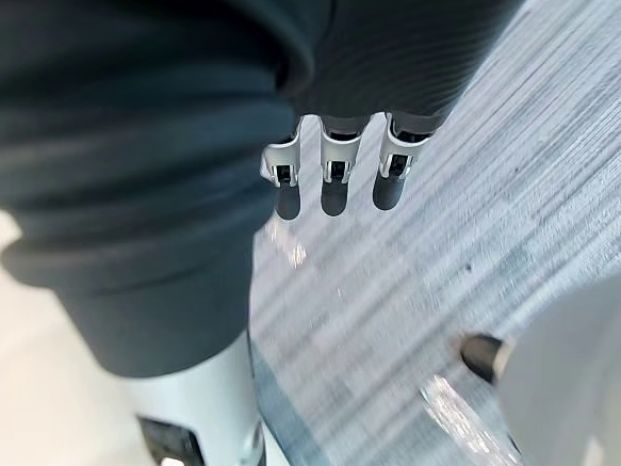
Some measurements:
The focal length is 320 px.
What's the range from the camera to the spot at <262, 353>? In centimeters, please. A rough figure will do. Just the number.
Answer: 68
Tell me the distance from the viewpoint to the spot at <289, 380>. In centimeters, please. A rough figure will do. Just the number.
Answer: 64
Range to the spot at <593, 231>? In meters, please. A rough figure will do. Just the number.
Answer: 0.48
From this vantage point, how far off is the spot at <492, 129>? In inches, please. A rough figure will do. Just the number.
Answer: 23
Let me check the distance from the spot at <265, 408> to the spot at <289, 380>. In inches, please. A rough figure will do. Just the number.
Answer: 3
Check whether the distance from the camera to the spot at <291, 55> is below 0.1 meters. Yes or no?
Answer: Yes.
